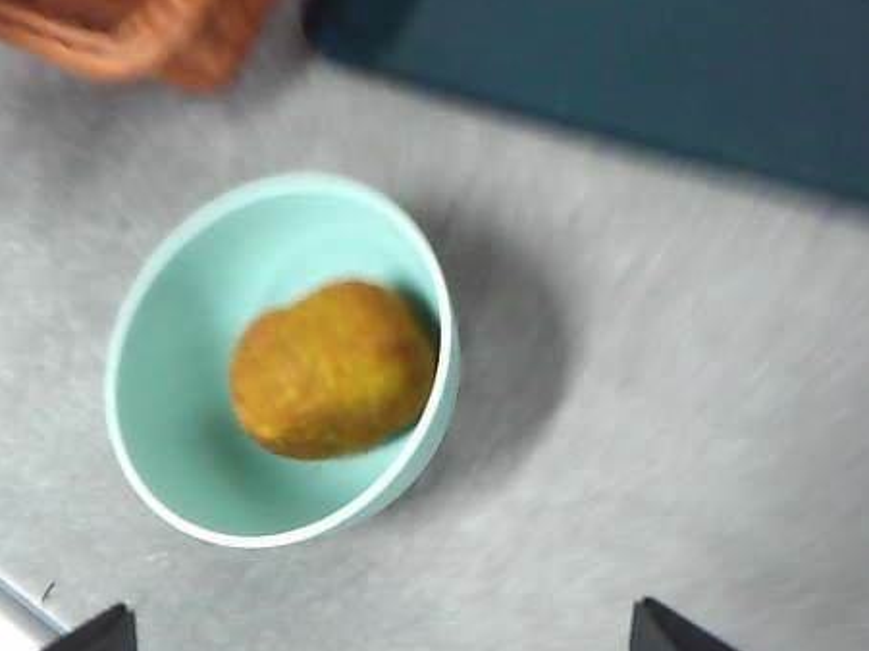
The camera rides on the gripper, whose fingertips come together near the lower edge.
Is the bowl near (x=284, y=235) sitting left or right of the fingertips?
left
Gripper-frame vertical error to the bowl (millimeters)?
22 up
How far is the bowl beyond where the jaws currently end, along the gripper axis (millimeters)? Just the number.
205
